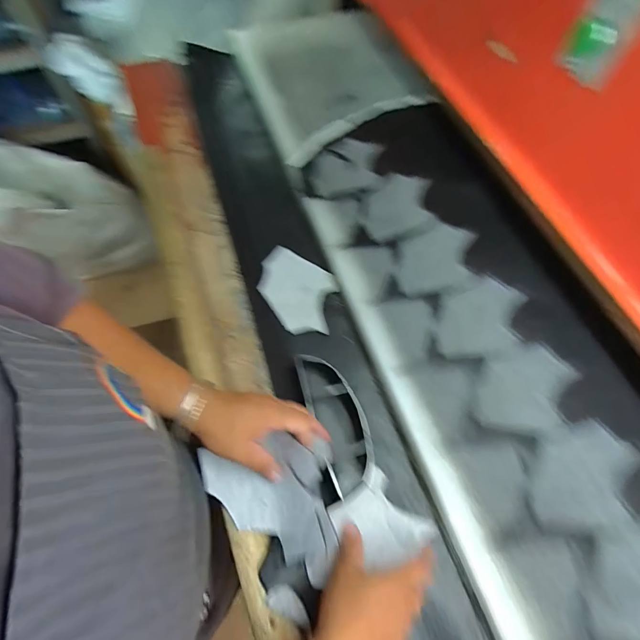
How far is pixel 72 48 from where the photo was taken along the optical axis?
107.6cm

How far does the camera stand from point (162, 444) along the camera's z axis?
324 mm

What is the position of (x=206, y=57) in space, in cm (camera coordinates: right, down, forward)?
(-24.4, -56.4, 79.1)

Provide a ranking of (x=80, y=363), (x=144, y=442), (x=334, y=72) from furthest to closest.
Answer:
(x=334, y=72) > (x=144, y=442) > (x=80, y=363)

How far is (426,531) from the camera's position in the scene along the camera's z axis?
42.5 centimetres

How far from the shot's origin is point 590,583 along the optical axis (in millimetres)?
380

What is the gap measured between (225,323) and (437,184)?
419 mm

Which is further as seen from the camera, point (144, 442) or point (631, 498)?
point (631, 498)

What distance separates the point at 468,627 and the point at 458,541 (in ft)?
0.277

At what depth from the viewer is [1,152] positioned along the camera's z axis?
1229 millimetres

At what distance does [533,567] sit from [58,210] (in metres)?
1.517

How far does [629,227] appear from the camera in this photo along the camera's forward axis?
46.7cm

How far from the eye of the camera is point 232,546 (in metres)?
0.374

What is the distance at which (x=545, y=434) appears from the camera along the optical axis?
1.449 ft

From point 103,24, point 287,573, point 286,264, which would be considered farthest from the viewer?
point 103,24

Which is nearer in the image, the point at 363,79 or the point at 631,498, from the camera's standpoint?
the point at 631,498

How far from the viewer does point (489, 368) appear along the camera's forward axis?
0.480 metres

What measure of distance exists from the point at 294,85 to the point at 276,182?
20.8 cm

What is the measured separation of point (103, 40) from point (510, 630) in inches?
63.77

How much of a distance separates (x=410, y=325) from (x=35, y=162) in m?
1.496

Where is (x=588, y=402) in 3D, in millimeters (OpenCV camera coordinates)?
(337, 104, 462)

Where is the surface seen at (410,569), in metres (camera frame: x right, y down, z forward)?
(0.086, 0.237, 0.349)

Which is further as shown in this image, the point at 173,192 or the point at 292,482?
the point at 173,192
